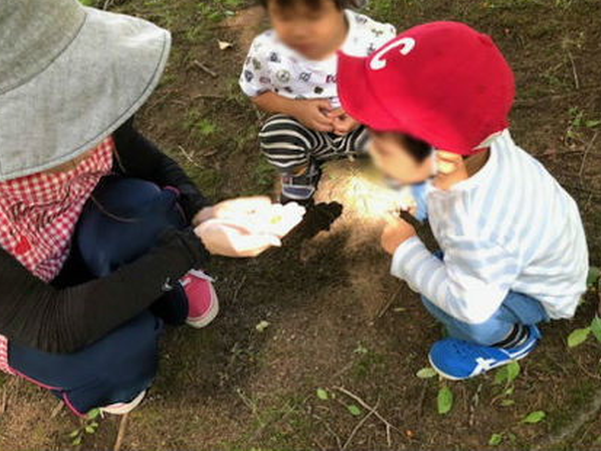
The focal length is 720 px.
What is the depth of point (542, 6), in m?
1.718
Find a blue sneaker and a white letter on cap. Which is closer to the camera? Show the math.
Blue sneaker: pixel (476, 355), depth ≈ 118.0 cm
White letter on cap: pixel (380, 54), depth ≈ 81.3 cm
Compare the depths: 81.3 < 118.0
Answer: white letter on cap
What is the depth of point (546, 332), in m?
1.251
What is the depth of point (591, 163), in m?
1.421
